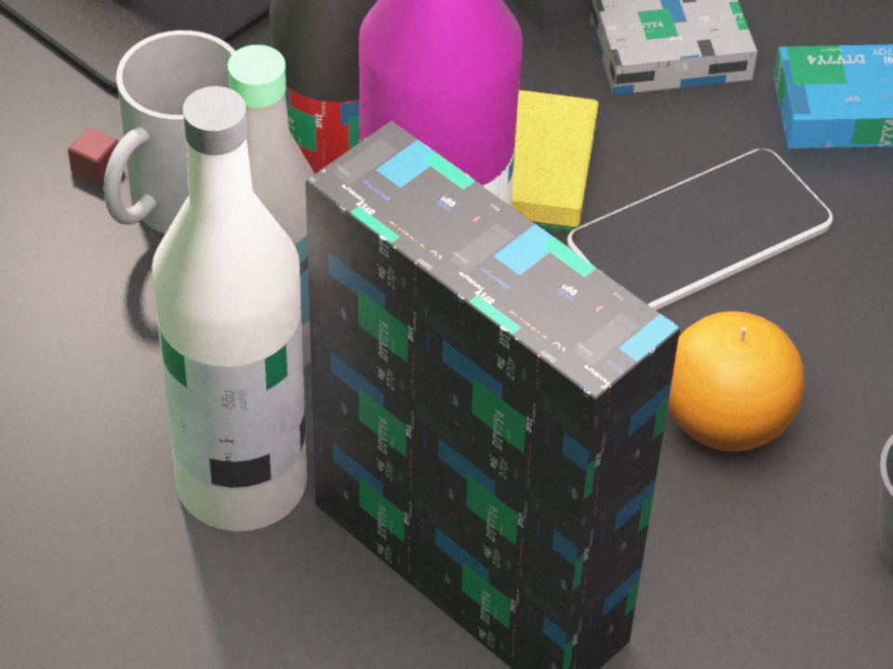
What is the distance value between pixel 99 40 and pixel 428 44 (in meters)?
0.42

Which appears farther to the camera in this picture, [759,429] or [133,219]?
[133,219]

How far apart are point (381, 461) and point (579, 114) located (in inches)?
14.19

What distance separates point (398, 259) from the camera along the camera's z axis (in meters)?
1.10

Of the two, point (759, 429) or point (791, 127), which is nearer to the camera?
point (759, 429)

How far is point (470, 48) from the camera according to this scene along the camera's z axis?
121.1 centimetres

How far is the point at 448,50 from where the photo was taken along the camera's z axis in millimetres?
1208

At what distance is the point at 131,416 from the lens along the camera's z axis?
4.492 ft

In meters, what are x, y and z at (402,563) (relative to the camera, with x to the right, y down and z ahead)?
(-0.025, 0.128, 1.290)

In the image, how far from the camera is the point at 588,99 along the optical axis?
59.47 inches

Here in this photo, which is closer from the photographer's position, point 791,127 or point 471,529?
point 471,529

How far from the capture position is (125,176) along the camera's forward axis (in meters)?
1.49

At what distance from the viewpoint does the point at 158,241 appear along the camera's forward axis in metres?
1.46

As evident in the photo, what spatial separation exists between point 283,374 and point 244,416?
3.2 cm

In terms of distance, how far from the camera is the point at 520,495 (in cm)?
114.4

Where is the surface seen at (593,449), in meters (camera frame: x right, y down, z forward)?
(0.068, 0.053, 1.074)

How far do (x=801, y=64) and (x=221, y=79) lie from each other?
0.39 meters

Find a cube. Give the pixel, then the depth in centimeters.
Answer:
(91,154), 147.2 centimeters

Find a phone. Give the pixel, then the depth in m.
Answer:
(703, 229), 1.465 m
